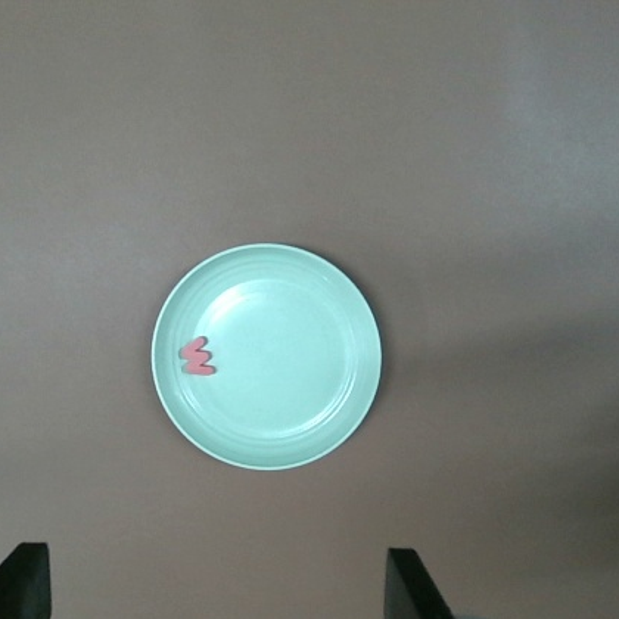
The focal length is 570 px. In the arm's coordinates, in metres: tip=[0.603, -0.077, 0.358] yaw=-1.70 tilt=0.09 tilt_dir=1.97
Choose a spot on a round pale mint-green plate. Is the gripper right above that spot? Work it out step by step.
Round pale mint-green plate: pixel (268, 347)
Going straight down, the gripper lands at: (276, 374)
Gap right in the picture: about -0.006 m
Gap up in the picture: about 0.025 m
Picture right, in the arm's axes = (cos(yaw), sin(yaw)) = (cos(-1.70), sin(-1.70)) = (-0.129, -0.992)
Picture up, in the arm's axes = (-sin(yaw), cos(yaw)) = (0.992, -0.129)
Move = gap right * picture right + gap up * picture up = -0.006 * (-0.129, -0.992) + 0.025 * (0.992, -0.129) = (0.026, 0.003) m
Target = tip + move = (0.603, -0.077) + (0.026, 0.003) = (0.629, -0.074) m
Length of the move = sqrt(0.026^2 + 0.003^2) = 0.026 m
Lined up (within 0.02 m)? 0.026 >= 0.02, so no
